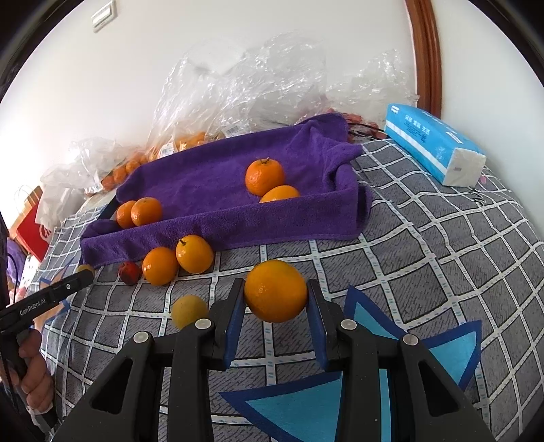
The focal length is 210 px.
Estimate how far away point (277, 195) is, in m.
0.18
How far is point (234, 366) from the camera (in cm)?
10.8
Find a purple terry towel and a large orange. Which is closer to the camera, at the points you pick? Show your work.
Purple terry towel: pixel (199, 186), depth ≈ 27.5 cm
Large orange: pixel (274, 289), depth ≈ 9.7 cm
Comparison: 9.7 < 27.5
Closer to the camera: large orange
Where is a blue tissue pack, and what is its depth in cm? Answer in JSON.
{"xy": [448, 155], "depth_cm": 16.3}
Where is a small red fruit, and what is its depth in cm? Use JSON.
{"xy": [129, 270], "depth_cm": 16.6}
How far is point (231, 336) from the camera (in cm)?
7.3
